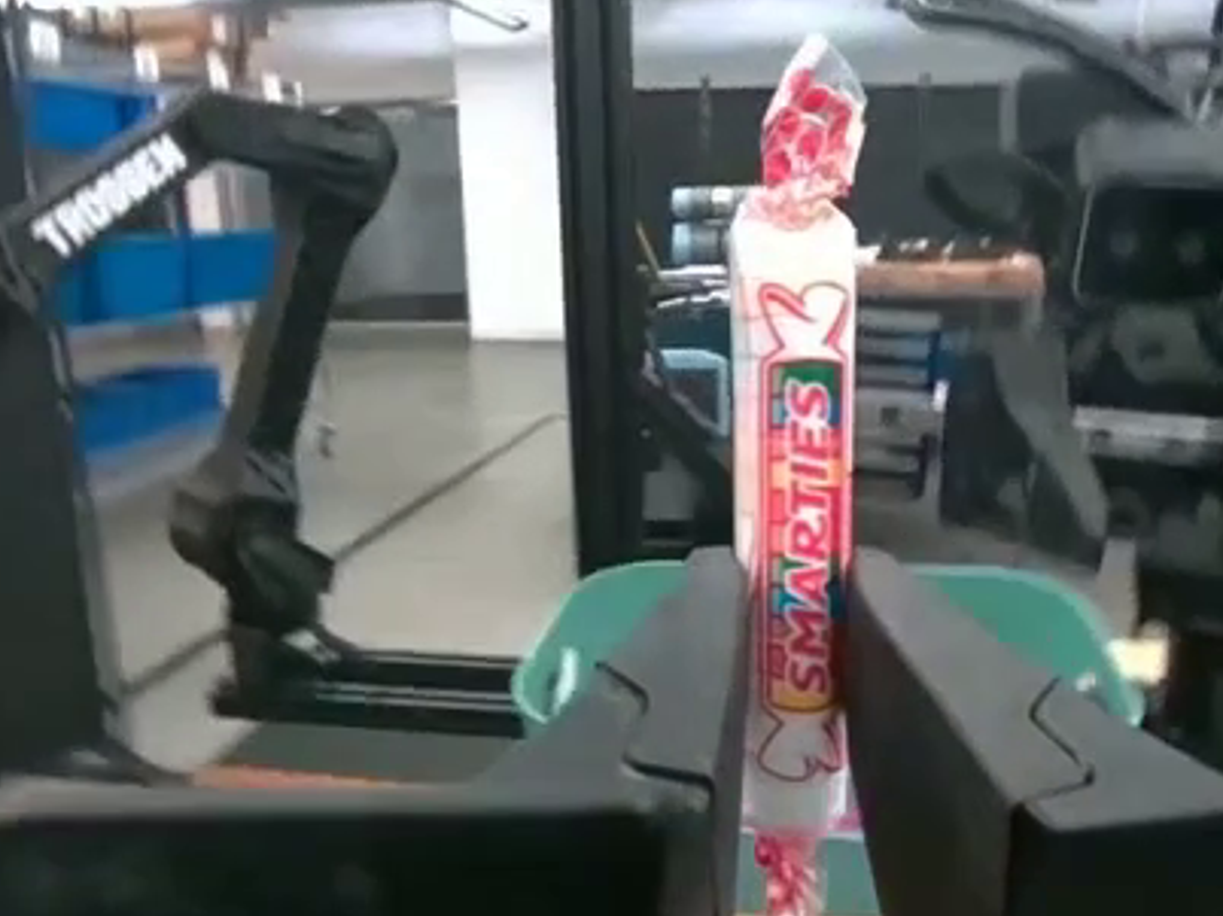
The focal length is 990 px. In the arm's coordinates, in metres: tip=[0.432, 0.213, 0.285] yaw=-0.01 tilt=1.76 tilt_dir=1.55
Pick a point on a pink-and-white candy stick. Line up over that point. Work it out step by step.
Pink-and-white candy stick: pixel (804, 384)
Spot straight below the gripper: (807, 582)
Error right in the image ≈ 0.001 m
Error up in the image ≈ -0.006 m (measured parallel to the ground, though from here the point appears above the landing spot)
Image right, in the arm's axes = (cos(yaw), sin(yaw)) = (cos(-0.01), sin(-0.01)) = (1.000, -0.010)
Image up, in the arm's axes = (-sin(yaw), cos(yaw)) = (0.010, 1.000)
Move = error right × image right + error up × image up = 0.001 × (1.000, -0.010) + (-0.006) × (0.010, 1.000) = (0.001, -0.006) m
Target = tip + move = (0.432, 0.213) + (0.001, -0.006) = (0.433, 0.207) m
Distance to move = √(0.001² + (-0.006)²) = 0.006 m
Already lined up (within 0.02 m)? 0.006 < 0.02, so yes
